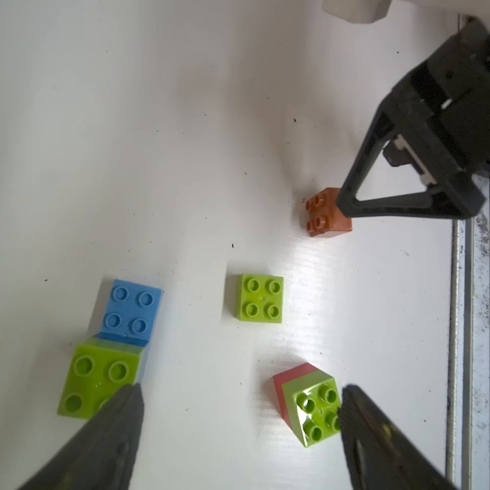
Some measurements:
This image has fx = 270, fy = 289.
Is the lime square brick near (101, 377) closer to the image's left edge than to its right edge?
Answer:
yes
The blue brick near (131, 310) sits toward which compass direction, east or west, if this photo was taken with the camera level and looking north?
Answer:
west
